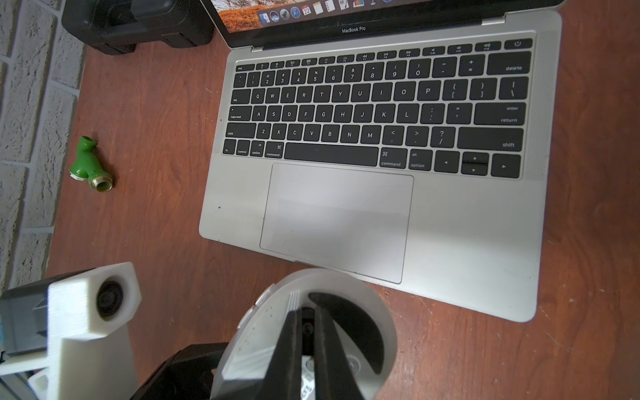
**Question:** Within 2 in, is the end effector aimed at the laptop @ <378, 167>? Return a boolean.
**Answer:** False

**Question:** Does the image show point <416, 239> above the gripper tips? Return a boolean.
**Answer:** True

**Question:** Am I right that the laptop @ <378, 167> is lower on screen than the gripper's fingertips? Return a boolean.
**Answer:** False

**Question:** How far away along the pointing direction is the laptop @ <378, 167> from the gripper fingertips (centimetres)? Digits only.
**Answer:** 13.1

